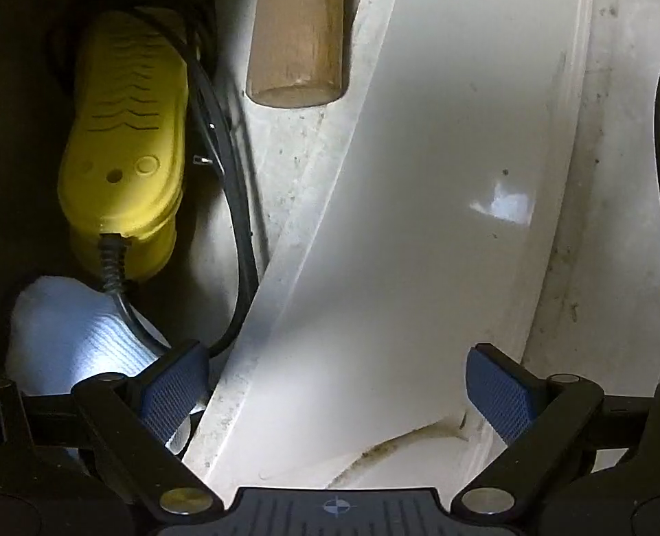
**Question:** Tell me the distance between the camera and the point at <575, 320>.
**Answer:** 28 cm

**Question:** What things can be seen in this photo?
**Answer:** A yellow device with a black cable, a piece of wood, a long pale panel, some white fabric and a black gripper.

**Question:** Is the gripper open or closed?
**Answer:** It is open.

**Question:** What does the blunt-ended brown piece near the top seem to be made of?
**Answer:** It seems to be made of wood.

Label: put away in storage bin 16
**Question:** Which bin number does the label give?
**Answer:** Bin 16.

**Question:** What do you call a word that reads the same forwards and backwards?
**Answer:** A palindrome.

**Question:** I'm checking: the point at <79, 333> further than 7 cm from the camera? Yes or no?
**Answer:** yes

